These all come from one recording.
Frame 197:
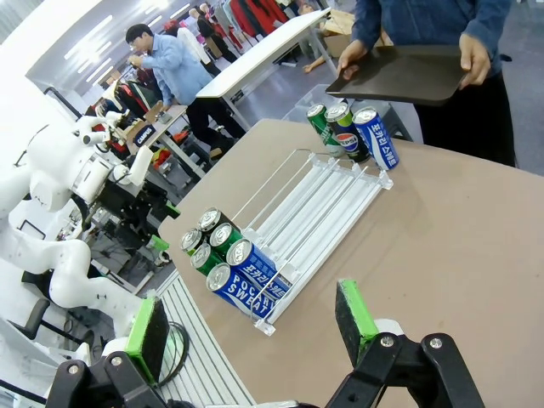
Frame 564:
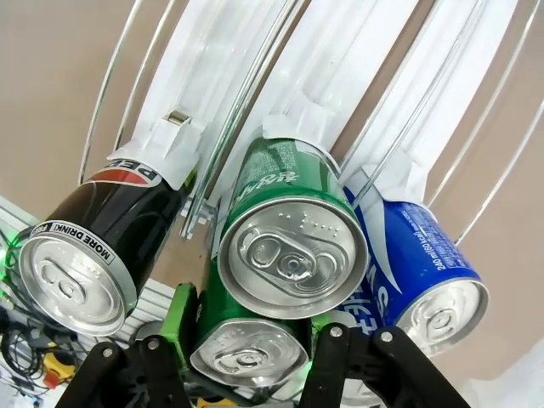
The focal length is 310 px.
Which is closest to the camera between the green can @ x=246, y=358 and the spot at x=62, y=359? the green can @ x=246, y=358
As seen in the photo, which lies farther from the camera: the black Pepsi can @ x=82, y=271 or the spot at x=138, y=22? the spot at x=138, y=22
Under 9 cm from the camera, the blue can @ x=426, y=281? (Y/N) N
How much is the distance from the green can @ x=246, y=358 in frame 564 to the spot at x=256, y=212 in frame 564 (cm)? roughly 6.2 cm
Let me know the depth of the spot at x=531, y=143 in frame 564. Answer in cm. roughly 21.9 cm
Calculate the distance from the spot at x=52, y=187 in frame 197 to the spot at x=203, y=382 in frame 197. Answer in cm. roughly 60.2 cm
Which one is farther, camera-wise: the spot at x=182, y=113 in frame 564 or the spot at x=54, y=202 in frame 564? the spot at x=54, y=202 in frame 564
